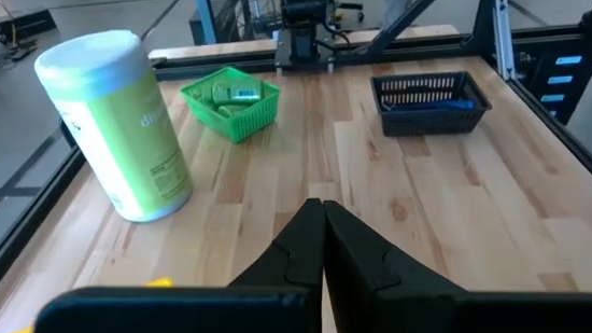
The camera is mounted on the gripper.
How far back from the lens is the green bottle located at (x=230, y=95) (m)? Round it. Approximately 0.56 metres
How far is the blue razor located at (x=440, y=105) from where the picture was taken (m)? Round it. Approximately 0.53 metres
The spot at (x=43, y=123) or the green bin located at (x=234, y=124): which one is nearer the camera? The green bin located at (x=234, y=124)
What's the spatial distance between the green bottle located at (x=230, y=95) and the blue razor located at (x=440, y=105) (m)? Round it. Approximately 0.33 metres
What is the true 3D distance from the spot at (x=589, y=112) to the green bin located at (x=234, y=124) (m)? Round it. Approximately 2.37 metres
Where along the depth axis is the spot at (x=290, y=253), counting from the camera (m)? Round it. Approximately 0.07 metres
